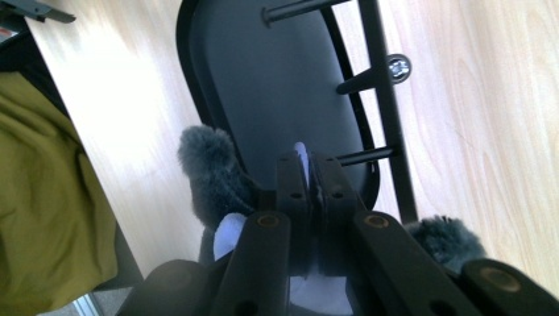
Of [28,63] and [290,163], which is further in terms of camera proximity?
[28,63]

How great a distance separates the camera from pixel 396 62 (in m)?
0.123

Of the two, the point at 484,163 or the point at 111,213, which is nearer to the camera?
the point at 484,163

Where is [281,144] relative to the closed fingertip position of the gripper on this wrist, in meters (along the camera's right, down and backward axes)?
(-0.006, -0.021, -0.200)

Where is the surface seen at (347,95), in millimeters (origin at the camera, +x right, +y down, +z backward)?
(70, -64, -294)

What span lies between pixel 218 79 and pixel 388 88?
229 mm

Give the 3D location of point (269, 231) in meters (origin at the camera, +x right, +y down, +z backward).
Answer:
(-0.002, 0.017, -0.067)

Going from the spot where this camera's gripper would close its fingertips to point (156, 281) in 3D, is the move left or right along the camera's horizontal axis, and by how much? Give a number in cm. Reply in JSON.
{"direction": "left", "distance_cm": 3.3}

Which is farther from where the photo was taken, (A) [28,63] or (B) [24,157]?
(A) [28,63]

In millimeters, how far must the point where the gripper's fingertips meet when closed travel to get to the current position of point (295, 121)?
199

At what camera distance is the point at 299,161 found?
0.113 metres

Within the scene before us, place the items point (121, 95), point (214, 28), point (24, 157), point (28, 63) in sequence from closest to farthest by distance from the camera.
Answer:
point (214, 28)
point (121, 95)
point (24, 157)
point (28, 63)

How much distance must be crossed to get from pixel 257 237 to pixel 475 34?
0.320 m

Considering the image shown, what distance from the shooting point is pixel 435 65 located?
0.285m

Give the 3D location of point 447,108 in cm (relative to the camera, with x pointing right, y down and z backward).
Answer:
(17.3, -5.0, -29.2)

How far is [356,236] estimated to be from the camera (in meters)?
0.069

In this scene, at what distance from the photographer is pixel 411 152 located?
0.304 m

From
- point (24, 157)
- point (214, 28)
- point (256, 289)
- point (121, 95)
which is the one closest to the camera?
point (256, 289)

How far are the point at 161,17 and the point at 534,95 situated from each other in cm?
38.6

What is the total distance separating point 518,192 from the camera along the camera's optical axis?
0.991 feet

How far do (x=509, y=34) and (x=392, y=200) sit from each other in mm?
197

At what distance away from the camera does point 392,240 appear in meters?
0.063

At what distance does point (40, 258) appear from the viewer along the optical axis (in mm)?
397

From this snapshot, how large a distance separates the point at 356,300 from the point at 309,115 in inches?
9.68

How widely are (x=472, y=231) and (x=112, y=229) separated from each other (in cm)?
47.7

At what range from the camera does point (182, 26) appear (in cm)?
29.6

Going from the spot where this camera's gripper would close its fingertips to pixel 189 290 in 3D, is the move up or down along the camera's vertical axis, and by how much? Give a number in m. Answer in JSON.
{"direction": "down", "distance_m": 0.018}
